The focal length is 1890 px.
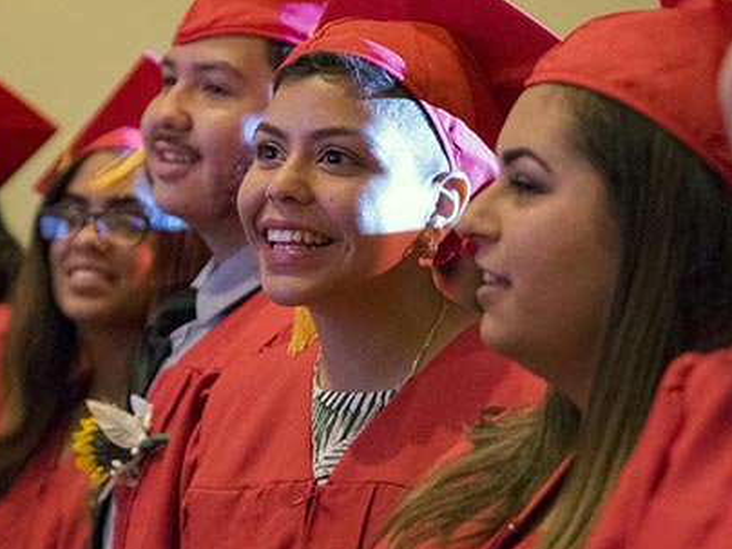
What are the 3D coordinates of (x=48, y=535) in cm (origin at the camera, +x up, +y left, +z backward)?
(-45, 55, -330)

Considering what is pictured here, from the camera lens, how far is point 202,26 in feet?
9.98

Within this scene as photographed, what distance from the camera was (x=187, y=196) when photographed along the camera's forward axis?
301 cm

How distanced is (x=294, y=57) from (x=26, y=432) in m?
1.18

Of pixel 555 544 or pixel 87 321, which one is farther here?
pixel 87 321

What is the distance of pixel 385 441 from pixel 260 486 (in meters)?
0.22

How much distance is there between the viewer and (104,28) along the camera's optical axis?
6.23 metres

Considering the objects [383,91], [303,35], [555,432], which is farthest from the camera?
[303,35]

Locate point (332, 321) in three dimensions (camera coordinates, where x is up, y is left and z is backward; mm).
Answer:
(-62, 44, -2489)

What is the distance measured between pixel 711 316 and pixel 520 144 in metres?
0.27

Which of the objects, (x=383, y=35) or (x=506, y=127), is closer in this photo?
(x=506, y=127)

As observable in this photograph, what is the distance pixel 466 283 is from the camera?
245 centimetres

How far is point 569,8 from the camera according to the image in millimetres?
5341

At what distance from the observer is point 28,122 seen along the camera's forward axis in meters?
4.28

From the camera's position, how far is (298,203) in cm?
245

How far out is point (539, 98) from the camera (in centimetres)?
198

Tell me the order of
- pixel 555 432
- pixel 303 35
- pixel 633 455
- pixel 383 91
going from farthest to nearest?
1. pixel 303 35
2. pixel 383 91
3. pixel 555 432
4. pixel 633 455

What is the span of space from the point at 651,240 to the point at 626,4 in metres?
3.53

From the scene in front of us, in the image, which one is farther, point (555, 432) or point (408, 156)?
point (408, 156)

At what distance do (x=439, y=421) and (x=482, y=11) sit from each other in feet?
1.90

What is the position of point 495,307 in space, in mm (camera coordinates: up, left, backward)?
(-34, -135, -1967)

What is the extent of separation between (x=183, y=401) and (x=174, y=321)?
1.58 feet

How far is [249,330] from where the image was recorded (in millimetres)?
2908
